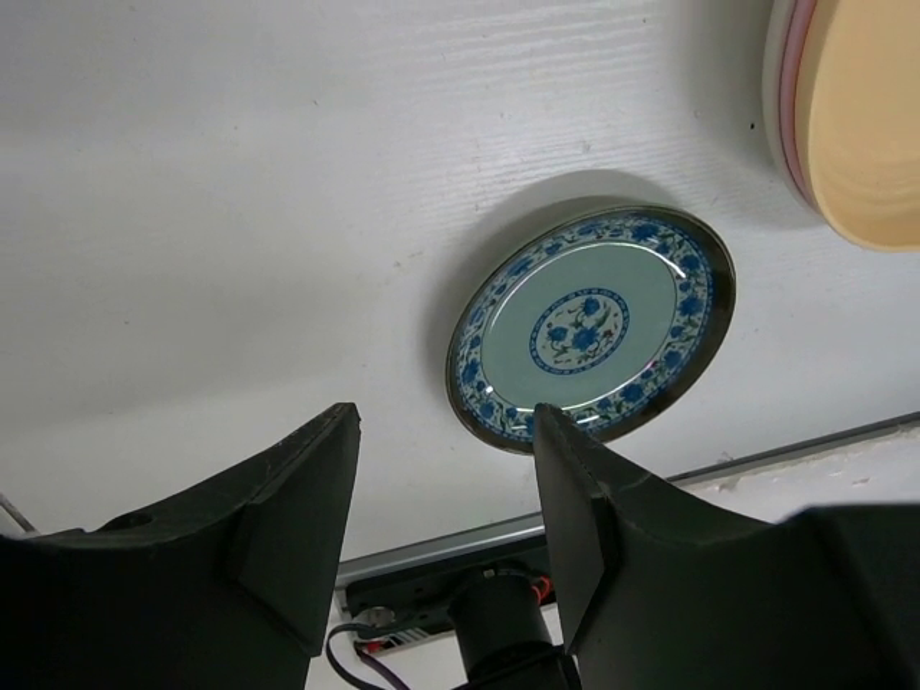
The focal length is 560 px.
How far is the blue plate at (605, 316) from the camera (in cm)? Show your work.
Actual size ~ 14.8 cm
Edges: (460, 418), (721, 243)
Size in the image = sqrt((721 - 460)**2 + (418 - 243)**2) = 314 px
Distance = focal length * actual size / size in the image = 560 * 14.8 / 314 = 26.4 cm
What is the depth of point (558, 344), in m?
0.28
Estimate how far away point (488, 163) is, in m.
0.22
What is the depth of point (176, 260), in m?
0.21
